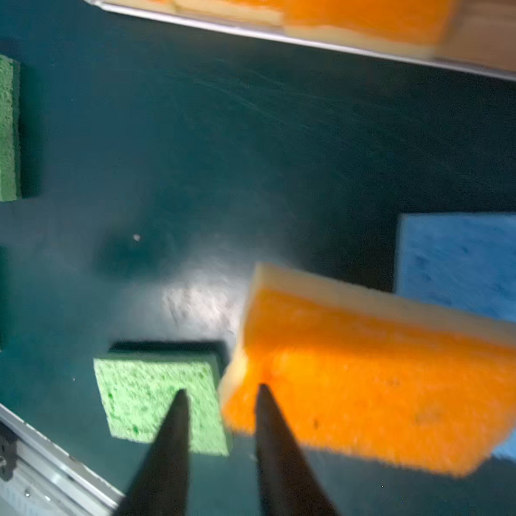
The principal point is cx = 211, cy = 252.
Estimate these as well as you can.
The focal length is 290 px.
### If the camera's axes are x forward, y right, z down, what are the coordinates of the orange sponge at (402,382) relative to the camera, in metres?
[0.099, 0.063, 0.047]

